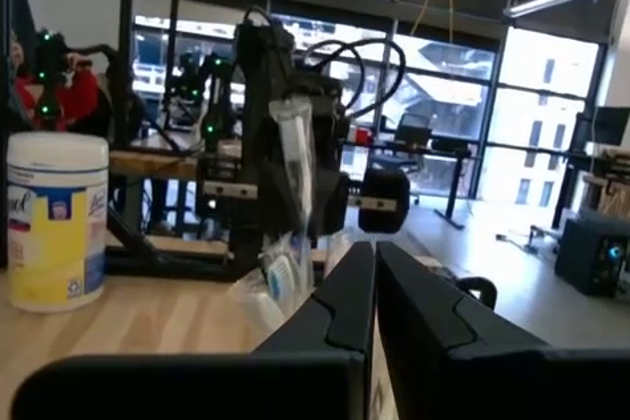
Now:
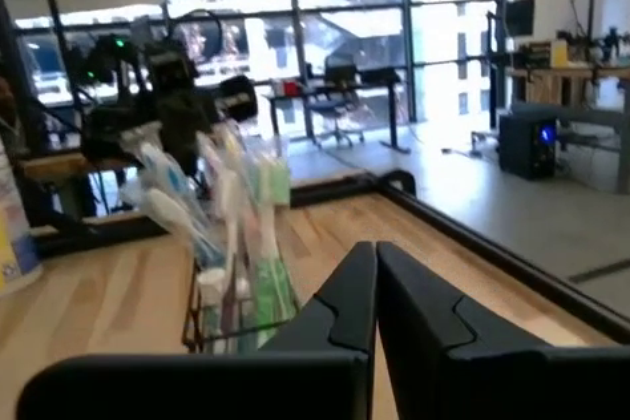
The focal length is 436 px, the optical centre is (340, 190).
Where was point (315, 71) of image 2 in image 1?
[389, 125]
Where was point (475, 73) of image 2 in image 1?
[542, 164]
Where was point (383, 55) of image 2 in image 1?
[455, 122]
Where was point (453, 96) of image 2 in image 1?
[515, 180]
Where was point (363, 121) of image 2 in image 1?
[420, 183]
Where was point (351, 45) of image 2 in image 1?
[425, 106]
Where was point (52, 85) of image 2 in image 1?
[144, 75]
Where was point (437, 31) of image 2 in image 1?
[514, 113]
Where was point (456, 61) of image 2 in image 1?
[527, 149]
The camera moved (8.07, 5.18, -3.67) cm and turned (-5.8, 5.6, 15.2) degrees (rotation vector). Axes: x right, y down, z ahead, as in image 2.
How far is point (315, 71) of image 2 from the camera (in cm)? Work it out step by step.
In image 1: (389, 125)
Lens distortion: small
Without the rotation = (389, 125) rotated by (5.8, -5.6, -15.2) degrees = (322, 75)
Shift in x = 322 - 315 = 7 px, too small to triangulate
Depth ≈ 483.4 cm
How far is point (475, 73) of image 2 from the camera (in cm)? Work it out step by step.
In image 1: (542, 164)
Lens distortion: small
Without the rotation = (542, 164) rotated by (5.8, -5.6, -15.2) degrees = (477, 76)
Shift in y = 76 - 73 = 3 px, too small to triangulate
Depth ≈ 532.2 cm
